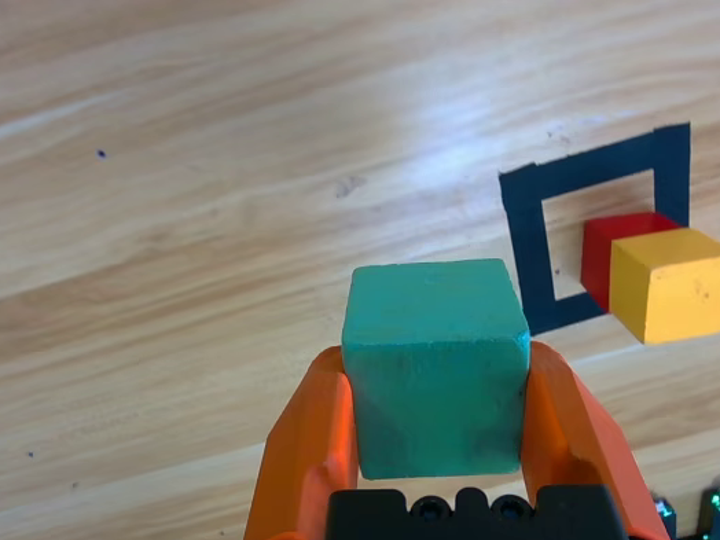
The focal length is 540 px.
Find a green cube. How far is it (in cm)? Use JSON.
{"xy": [436, 362], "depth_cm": 12.5}
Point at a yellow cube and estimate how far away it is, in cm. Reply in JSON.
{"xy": [673, 282], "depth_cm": 23.4}
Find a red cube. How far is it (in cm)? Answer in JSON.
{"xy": [597, 259], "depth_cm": 28.9}
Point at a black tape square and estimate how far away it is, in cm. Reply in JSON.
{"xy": [529, 232], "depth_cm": 30.2}
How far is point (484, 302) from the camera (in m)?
0.134
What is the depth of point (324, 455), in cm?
10.5
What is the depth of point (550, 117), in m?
0.273
